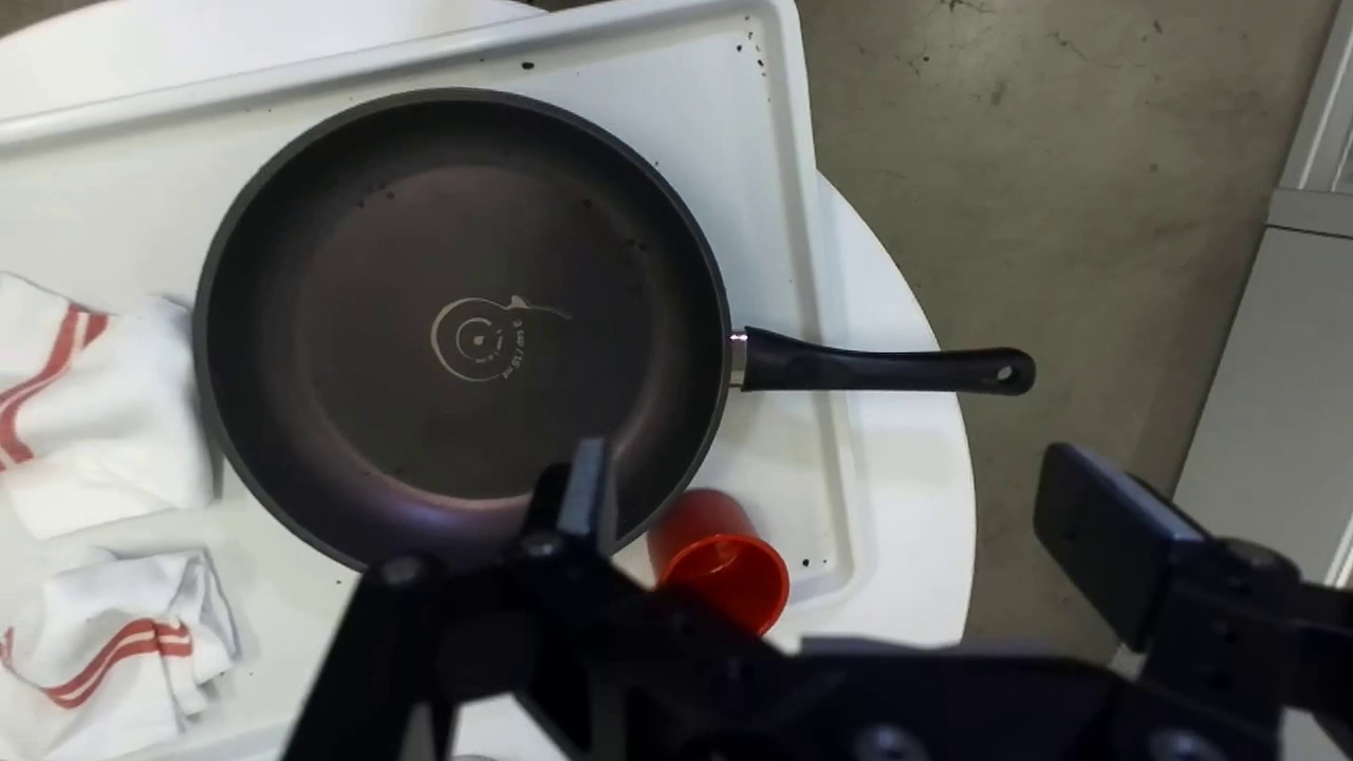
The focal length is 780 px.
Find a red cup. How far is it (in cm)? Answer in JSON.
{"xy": [725, 558], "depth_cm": 57.8}
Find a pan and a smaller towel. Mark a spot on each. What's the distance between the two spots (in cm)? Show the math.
Pan: pixel (462, 310), depth ~ 50.8 cm
Smaller towel: pixel (119, 637), depth ~ 50.6 cm
Offset in the image plane ~ 30.9 cm
Depth offset = 50.8 - 50.6 = 0.2 cm
Distance = sqrt(offset in the image plane**2 + depth offset**2) = sqrt(30.9**2 + 0.2**2) = 30.9 cm
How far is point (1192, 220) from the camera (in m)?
1.441
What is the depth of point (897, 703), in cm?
8.3
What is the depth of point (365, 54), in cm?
44.5
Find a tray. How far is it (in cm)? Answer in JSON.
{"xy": [129, 167], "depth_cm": 45.4}
